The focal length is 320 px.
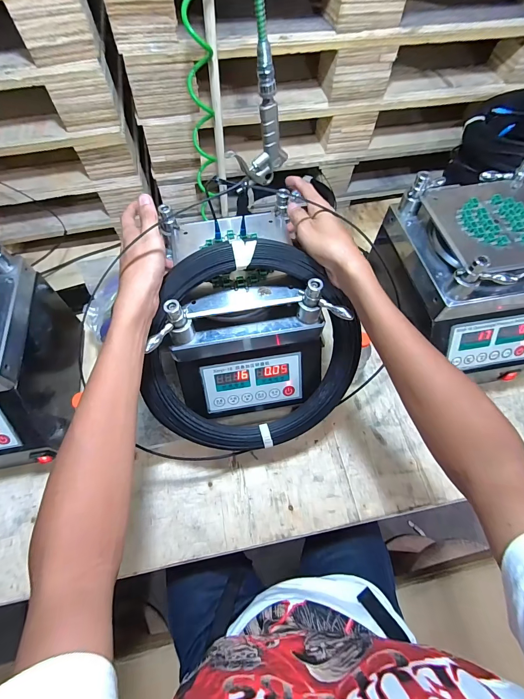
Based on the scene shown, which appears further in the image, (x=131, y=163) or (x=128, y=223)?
(x=131, y=163)

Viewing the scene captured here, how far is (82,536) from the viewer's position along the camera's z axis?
0.270 m

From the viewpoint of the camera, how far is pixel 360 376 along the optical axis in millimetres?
657

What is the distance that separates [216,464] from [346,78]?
34.26 inches

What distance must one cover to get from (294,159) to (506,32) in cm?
49.7

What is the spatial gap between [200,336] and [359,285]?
212 mm

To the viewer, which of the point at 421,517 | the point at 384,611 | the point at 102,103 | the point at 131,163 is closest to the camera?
the point at 384,611

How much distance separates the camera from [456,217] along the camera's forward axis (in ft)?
1.601

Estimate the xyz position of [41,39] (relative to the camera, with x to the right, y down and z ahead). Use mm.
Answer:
(-407, -572, 567)

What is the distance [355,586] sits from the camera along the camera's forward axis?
52.9 centimetres

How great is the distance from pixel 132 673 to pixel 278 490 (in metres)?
0.371

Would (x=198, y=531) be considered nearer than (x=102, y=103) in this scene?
Yes

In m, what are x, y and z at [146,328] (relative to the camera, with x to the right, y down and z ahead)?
(-0.133, -0.025, 0.359)

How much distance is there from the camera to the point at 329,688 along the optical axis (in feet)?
0.873

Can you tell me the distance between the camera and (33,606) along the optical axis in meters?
0.243

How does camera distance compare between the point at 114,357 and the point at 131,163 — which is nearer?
the point at 114,357

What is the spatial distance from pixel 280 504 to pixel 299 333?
0.296 meters

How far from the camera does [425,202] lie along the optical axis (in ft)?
1.647

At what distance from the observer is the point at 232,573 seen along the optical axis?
1.889 feet

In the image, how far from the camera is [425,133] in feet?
2.861

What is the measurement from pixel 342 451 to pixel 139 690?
1.601ft

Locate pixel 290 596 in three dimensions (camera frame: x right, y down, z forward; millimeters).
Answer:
(41, 372, 486)

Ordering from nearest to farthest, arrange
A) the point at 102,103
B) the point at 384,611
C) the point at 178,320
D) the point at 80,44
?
1. the point at 178,320
2. the point at 384,611
3. the point at 80,44
4. the point at 102,103
